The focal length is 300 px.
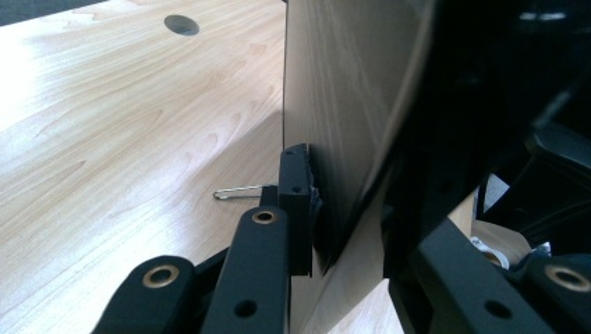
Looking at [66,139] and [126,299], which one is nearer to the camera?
[126,299]

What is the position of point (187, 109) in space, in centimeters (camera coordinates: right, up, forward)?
(-12.7, 6.8, 35.7)

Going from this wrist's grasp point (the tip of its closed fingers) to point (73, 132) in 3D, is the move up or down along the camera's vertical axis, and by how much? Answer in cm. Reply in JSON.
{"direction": "up", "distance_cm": 3.5}

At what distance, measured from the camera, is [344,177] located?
0.234 ft

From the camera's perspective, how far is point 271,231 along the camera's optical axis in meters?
0.07

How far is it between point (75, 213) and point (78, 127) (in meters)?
0.09

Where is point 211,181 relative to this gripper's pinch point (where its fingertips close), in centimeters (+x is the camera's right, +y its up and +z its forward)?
(-9.7, -1.3, 20.3)

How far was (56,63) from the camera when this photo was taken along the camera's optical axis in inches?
12.79

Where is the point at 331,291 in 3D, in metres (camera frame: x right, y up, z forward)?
(0.010, -0.037, 0.089)

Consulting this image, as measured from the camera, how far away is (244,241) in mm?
68

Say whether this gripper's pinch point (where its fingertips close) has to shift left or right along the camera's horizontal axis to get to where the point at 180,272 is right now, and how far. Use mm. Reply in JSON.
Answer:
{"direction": "left", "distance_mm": 33}

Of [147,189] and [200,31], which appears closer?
[147,189]

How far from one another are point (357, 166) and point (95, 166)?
0.29m

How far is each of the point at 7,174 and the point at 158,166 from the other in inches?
4.48

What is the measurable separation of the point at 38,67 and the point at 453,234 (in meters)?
0.41

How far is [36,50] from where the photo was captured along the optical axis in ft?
1.07

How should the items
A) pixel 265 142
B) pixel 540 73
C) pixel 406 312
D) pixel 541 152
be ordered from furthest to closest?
1. pixel 541 152
2. pixel 265 142
3. pixel 406 312
4. pixel 540 73

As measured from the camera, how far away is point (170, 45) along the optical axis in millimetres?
408

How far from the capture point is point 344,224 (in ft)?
0.23

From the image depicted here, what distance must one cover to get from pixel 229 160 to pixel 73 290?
17.7cm

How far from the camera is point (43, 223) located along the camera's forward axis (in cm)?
23.7

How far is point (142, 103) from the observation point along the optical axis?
338 millimetres

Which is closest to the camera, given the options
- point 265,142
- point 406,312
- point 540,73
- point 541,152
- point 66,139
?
point 540,73

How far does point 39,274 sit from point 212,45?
1.138ft

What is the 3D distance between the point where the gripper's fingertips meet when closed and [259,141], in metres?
0.27

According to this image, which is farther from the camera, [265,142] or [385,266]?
[265,142]

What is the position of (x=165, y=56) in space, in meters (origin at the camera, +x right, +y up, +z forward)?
(-0.170, 0.145, 0.393)
